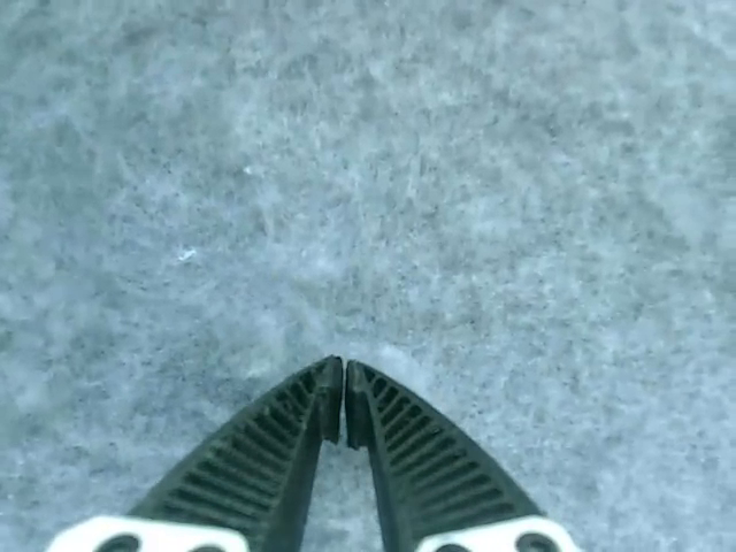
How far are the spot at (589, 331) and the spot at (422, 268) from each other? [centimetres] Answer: About 5cm apart.
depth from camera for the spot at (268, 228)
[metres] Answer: Estimated at 0.14m.
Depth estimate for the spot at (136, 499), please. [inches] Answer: It's 5in away.
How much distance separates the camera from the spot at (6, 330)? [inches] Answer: I'd estimate 5in.
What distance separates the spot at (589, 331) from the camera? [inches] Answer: Approximately 5in.
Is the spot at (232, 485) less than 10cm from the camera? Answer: Yep.
